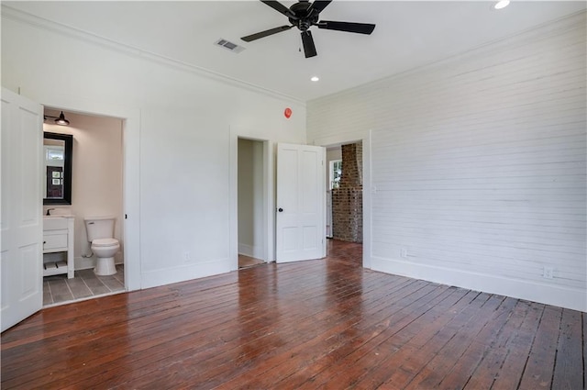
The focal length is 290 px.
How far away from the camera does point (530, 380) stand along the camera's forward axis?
1928 millimetres

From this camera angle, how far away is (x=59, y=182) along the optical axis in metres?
4.52

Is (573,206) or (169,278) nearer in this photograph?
(573,206)

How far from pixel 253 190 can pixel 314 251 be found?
5.36ft

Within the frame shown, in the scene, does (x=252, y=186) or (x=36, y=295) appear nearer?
(x=36, y=295)

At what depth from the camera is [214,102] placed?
14.6 ft

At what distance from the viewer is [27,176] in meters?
2.90

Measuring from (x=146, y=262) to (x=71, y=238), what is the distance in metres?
1.37

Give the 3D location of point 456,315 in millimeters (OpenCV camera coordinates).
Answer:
(1634, 1206, 2953)

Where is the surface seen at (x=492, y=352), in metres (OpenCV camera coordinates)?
(1.52, 1.21, 2.26)

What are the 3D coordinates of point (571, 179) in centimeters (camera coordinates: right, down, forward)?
(291, -16, 308)

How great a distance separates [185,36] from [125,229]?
2409 millimetres

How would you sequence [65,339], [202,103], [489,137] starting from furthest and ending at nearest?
[202,103] > [489,137] > [65,339]

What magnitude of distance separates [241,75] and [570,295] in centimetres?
488

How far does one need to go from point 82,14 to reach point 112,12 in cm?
32

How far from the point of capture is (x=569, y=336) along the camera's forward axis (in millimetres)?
2510

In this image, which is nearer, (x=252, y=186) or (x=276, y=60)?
(x=276, y=60)

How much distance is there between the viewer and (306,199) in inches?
214

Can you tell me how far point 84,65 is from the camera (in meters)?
3.33

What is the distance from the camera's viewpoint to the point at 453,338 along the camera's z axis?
2.47m

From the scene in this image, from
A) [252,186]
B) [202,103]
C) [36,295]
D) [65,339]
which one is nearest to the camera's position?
[65,339]

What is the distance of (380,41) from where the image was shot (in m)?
3.50

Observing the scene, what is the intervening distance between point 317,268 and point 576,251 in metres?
3.15
